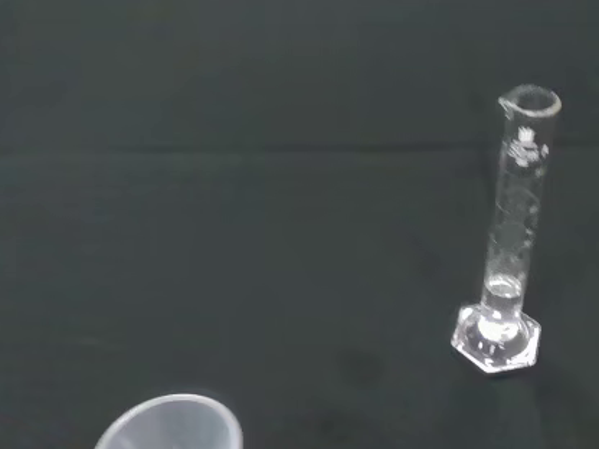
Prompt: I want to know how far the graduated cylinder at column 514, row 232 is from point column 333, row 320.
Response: It's about 15.7 centimetres.

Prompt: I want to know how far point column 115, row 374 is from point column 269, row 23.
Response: It's about 46.0 centimetres.

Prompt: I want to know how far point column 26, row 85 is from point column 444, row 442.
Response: It's about 53.4 centimetres.

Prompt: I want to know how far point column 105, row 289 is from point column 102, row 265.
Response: It's about 2.6 centimetres.

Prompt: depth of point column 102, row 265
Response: About 66.1 centimetres from the camera.

